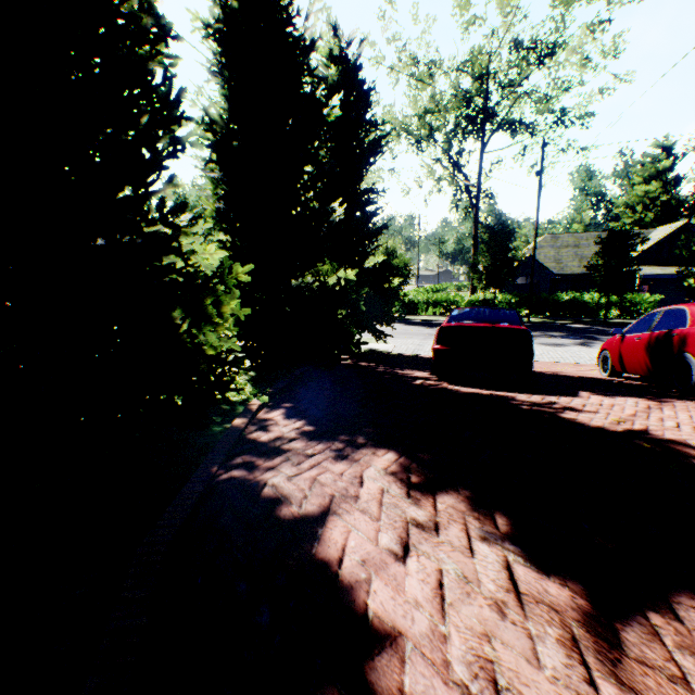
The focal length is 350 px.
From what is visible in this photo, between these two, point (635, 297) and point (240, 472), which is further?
point (635, 297)

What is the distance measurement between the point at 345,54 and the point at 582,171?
267 feet

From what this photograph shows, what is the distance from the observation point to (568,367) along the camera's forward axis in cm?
1145

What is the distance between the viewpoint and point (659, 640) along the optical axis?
1617mm

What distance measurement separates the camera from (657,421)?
4.20m

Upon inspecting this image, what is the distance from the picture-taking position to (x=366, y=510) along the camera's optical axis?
2557mm

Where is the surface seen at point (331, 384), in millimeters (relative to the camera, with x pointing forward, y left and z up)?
(6750, 306, -728)

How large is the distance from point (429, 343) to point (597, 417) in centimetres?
1321

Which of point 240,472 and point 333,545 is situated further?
point 240,472

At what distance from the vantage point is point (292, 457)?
344 cm

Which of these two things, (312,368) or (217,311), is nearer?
(217,311)

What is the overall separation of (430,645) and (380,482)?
1.32m

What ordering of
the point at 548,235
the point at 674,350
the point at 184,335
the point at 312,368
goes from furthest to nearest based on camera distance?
the point at 548,235, the point at 312,368, the point at 674,350, the point at 184,335

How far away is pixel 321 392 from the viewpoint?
20.2 feet

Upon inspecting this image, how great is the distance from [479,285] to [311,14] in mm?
20920

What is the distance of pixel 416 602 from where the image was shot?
1.83 meters

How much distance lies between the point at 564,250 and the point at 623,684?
4335 centimetres

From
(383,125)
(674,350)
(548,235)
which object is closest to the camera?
(674,350)

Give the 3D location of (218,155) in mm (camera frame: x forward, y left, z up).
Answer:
(7742, 2867, 4270)

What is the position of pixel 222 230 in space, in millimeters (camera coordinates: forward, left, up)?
(7926, 2861, 2663)

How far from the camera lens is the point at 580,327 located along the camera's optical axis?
73.7 feet

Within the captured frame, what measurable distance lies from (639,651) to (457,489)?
1319mm

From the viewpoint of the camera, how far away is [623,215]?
60.9m
